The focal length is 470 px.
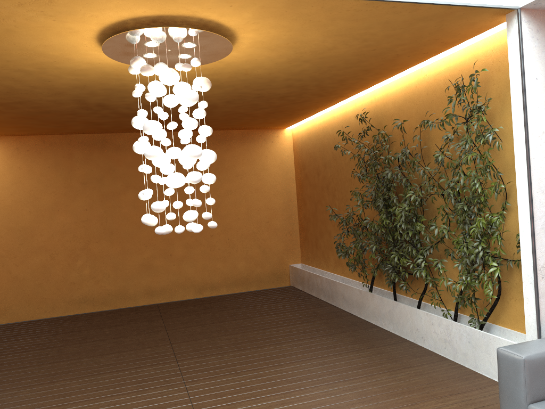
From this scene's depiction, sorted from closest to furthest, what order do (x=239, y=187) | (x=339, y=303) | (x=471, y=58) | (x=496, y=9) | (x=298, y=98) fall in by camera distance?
(x=496, y=9) < (x=471, y=58) < (x=298, y=98) < (x=339, y=303) < (x=239, y=187)

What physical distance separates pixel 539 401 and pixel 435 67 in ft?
10.9

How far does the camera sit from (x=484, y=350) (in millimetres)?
4153

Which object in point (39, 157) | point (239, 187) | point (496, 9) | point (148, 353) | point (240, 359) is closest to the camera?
point (496, 9)

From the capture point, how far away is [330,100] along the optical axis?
656cm

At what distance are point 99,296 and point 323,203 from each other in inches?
162

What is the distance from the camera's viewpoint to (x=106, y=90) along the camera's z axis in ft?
16.8

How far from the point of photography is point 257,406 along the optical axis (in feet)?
12.8

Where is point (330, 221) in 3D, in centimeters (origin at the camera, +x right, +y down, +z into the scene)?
(95, 28, 766)

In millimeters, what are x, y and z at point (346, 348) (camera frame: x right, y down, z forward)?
(811, 1572, 5154)

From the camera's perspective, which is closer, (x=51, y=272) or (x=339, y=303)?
(x=339, y=303)

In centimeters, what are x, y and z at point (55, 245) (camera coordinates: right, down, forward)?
(-359, 67, 780)

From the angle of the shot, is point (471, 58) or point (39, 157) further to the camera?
point (39, 157)

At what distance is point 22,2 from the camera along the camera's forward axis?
2856 millimetres

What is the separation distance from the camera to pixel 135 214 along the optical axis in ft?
26.8

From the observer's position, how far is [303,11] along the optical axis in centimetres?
330

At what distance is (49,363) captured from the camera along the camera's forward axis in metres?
5.35

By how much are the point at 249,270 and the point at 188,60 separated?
5.36 meters

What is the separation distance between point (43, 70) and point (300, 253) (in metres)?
5.90

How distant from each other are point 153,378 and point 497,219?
351cm

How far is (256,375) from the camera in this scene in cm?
457

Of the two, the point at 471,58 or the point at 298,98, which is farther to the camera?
the point at 298,98

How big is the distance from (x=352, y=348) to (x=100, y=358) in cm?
286
